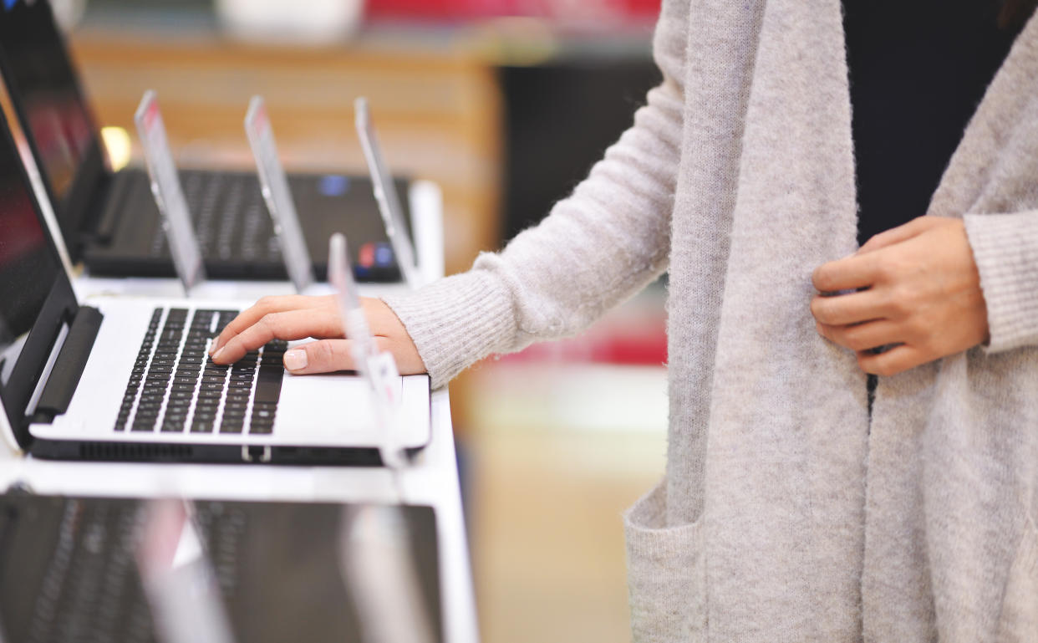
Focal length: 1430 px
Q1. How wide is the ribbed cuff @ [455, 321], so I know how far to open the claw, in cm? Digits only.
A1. 7.3

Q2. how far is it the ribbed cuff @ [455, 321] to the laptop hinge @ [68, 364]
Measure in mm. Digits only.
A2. 262

